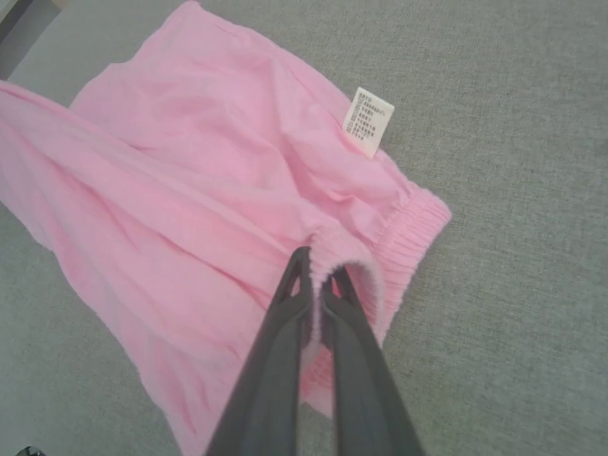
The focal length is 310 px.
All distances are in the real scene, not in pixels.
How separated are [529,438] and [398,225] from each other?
103mm

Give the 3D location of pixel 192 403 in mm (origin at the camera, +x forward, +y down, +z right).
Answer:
(157, 89, -57)

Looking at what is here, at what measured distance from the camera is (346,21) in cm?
22.1

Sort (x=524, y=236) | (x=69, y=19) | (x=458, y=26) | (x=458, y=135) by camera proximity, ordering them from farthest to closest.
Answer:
(x=69, y=19)
(x=458, y=26)
(x=458, y=135)
(x=524, y=236)

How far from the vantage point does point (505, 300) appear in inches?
5.54

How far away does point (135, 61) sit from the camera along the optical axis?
0.851 ft

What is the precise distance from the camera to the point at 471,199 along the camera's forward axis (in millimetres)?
158

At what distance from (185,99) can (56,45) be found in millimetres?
290

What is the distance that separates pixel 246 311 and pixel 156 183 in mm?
90

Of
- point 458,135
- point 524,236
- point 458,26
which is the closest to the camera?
point 524,236

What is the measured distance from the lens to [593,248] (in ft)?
0.449

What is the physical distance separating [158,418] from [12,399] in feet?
0.430

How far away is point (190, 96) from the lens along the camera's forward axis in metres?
0.210

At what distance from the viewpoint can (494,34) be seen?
184mm

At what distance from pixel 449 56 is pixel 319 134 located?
0.316ft

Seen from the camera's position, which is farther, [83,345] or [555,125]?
[83,345]

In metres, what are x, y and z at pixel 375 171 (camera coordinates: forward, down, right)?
(0.162, -0.029, 0.037)

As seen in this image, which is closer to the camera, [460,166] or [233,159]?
[460,166]

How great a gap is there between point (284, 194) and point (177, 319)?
85 mm

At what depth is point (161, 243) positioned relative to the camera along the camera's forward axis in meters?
0.173

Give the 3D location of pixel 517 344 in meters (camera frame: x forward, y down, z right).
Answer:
(0.135, 0.051, 0.093)

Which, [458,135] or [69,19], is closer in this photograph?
[458,135]

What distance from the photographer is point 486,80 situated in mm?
176
